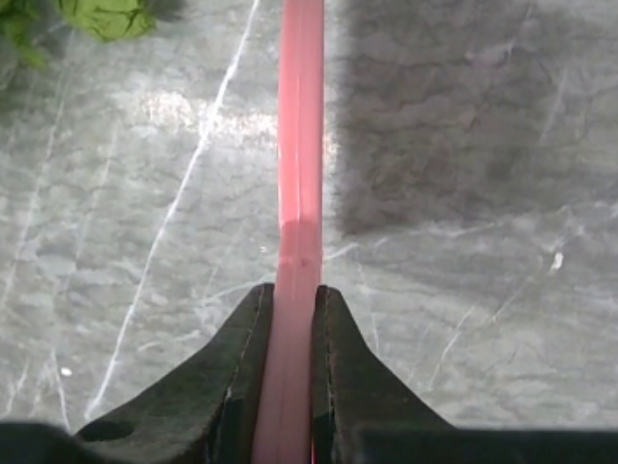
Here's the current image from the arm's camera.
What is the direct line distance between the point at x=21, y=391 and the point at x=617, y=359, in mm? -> 351
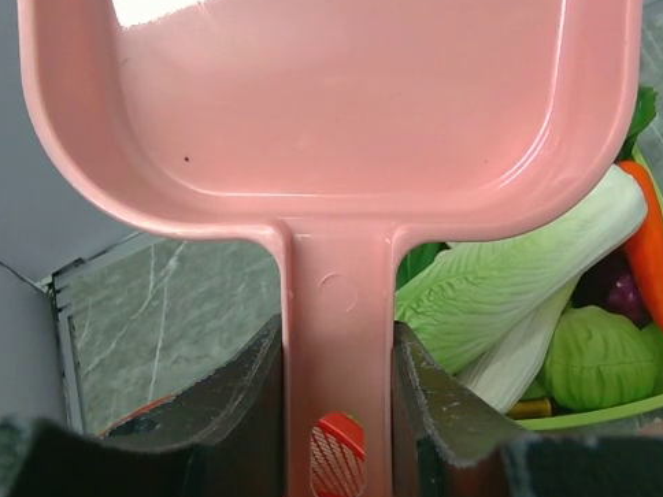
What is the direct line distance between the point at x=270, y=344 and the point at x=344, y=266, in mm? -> 25
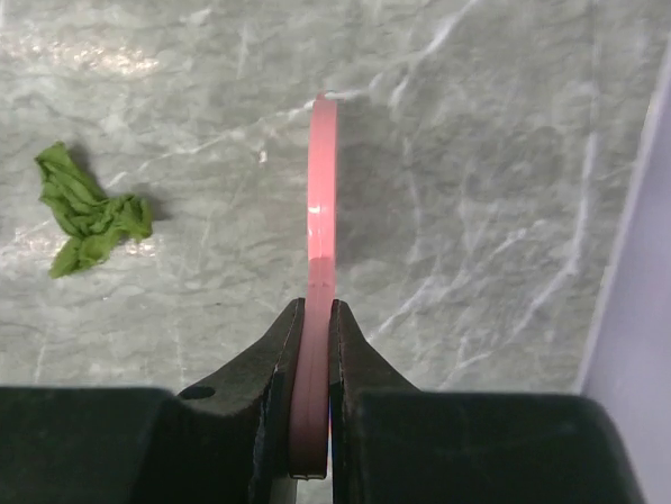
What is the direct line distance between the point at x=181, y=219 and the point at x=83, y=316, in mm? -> 93
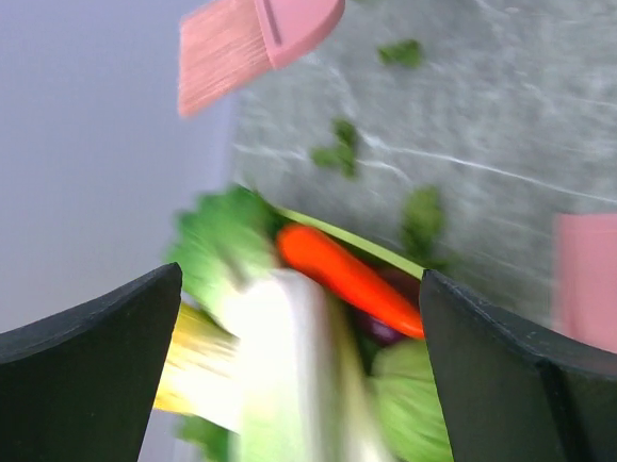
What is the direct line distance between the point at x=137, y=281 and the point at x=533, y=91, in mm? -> 378
